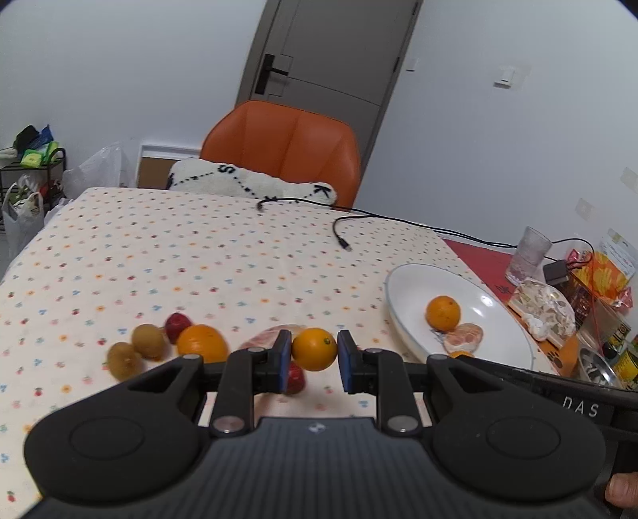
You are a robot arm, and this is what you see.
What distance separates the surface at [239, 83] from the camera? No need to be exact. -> It's about 1.3 m away.
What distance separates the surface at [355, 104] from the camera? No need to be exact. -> It's about 1.6 m away.
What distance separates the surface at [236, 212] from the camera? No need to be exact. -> It's about 0.4 m away.
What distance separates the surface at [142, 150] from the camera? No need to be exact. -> It's about 1.3 m away.
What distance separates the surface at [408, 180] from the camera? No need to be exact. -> It's about 1.4 m away.
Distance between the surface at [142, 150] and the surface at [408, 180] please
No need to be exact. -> Best guess: 1.4 m.
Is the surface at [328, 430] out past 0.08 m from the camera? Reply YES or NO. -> NO
